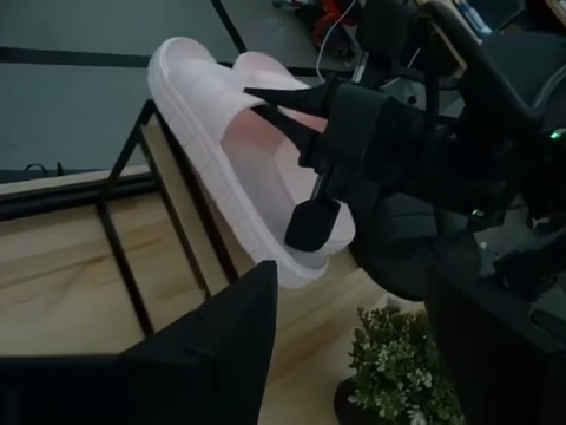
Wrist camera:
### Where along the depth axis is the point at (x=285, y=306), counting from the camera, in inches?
Roughly 20.6 in from the viewpoint.

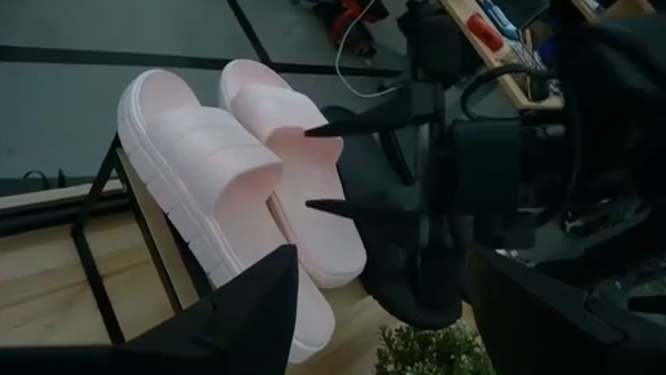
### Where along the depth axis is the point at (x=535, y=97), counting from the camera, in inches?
Roughly 71.5 in from the viewpoint.

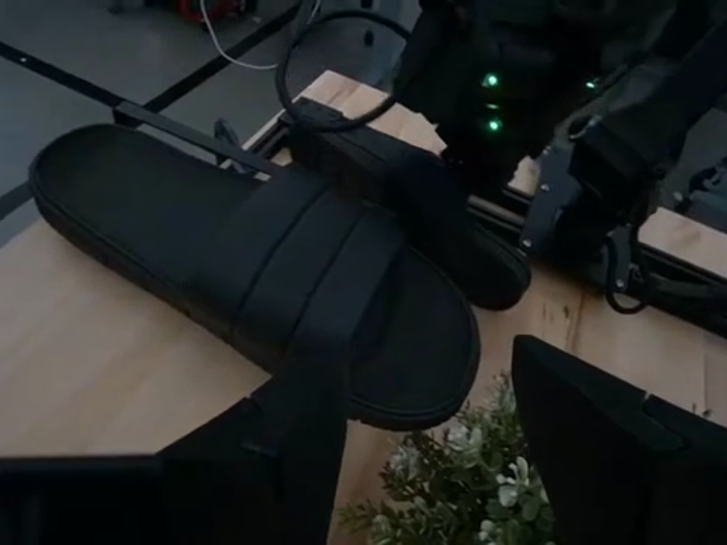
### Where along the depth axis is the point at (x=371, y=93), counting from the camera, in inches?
Roughly 27.4 in from the viewpoint.

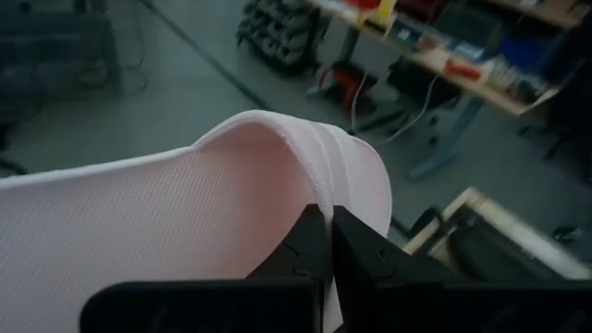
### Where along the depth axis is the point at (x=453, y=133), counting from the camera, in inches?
Roughly 86.4 in from the viewpoint.

